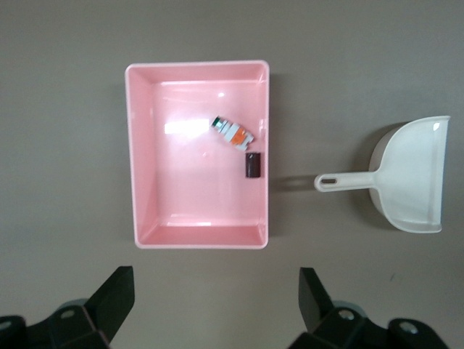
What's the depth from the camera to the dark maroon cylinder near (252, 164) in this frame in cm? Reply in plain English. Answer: Along the camera's viewing axis, the dark maroon cylinder near (252, 164) is 55.5 cm out.
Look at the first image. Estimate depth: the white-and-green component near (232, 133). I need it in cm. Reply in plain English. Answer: Seen from the camera, the white-and-green component near (232, 133) lies at a depth of 56.2 cm.
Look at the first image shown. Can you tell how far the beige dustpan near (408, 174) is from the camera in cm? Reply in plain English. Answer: Seen from the camera, the beige dustpan near (408, 174) lies at a depth of 57.0 cm.
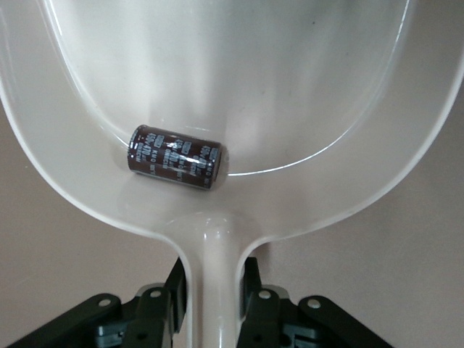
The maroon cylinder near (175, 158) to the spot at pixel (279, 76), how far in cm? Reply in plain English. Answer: The Euclidean distance from the maroon cylinder near (175, 158) to the spot at pixel (279, 76) measures 8.1 cm.
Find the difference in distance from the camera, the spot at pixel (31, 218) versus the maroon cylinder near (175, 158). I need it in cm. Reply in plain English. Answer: Subtracting the depth of the maroon cylinder near (175, 158) from that of the spot at pixel (31, 218) gives 4.8 cm.
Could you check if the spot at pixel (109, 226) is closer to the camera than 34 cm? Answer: yes
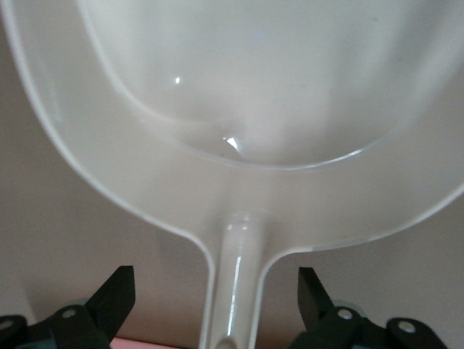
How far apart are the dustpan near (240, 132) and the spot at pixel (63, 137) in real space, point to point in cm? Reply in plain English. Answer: The actual distance between the dustpan near (240, 132) and the spot at pixel (63, 137) is close to 9.8 cm.
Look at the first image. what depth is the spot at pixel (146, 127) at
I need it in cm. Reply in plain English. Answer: The camera sees the spot at pixel (146, 127) at a depth of 54.8 cm.
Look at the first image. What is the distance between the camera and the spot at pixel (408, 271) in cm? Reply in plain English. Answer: The distance from the camera to the spot at pixel (408, 271) is 60.4 cm.
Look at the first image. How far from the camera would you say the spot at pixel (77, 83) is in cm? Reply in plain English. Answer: The spot at pixel (77, 83) lies at roughly 57.2 cm from the camera.
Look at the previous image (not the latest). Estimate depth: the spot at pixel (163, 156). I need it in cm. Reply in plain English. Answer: By my estimate, the spot at pixel (163, 156) is 17.0 cm from the camera.
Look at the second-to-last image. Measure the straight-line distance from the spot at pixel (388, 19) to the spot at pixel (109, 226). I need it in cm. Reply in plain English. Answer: The actual distance between the spot at pixel (388, 19) and the spot at pixel (109, 226) is close to 22.6 cm.
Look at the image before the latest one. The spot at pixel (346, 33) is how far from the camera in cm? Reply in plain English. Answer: The spot at pixel (346, 33) has a depth from the camera of 16.0 cm.
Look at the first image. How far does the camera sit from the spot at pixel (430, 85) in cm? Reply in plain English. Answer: Seen from the camera, the spot at pixel (430, 85) lies at a depth of 55.5 cm.
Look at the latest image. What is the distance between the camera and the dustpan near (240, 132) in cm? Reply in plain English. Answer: The dustpan near (240, 132) appears at a camera distance of 17.6 cm.
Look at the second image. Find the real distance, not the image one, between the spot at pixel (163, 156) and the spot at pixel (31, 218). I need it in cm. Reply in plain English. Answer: The estimated distance from the spot at pixel (31, 218) to the spot at pixel (163, 156) is 13.4 cm.
